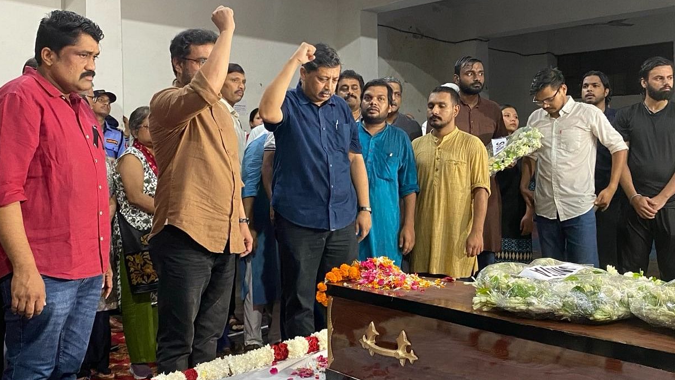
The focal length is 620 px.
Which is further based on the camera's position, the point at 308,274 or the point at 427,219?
the point at 427,219

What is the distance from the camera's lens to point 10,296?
6.00ft

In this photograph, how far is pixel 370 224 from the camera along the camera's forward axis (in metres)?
3.07

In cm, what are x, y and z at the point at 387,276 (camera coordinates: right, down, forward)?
(16, 28, 200)

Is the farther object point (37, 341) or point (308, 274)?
point (308, 274)

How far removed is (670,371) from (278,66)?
5845mm

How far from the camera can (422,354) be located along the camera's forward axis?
1.69 meters

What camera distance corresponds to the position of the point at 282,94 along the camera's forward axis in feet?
8.05

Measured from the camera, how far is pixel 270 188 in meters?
3.29

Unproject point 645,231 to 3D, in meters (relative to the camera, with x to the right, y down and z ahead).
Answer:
(1.93, 0.26, 3.81)

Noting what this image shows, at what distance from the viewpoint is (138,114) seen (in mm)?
3587

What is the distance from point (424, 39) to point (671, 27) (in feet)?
10.2

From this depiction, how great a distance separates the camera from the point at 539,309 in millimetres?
1457

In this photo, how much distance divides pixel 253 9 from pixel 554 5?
12.5 ft

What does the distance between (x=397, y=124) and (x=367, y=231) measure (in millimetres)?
1527

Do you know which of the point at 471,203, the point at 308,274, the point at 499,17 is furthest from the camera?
the point at 499,17

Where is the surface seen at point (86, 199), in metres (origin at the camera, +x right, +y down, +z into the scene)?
(-0.77, 0.03, 1.94)

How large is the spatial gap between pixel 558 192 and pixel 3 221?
9.57 feet

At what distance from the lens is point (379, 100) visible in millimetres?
3437

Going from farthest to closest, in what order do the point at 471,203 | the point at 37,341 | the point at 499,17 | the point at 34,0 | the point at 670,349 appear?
the point at 499,17
the point at 34,0
the point at 471,203
the point at 37,341
the point at 670,349

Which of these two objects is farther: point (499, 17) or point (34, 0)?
point (499, 17)

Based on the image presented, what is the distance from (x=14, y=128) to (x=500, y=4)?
297 inches

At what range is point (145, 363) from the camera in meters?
3.23
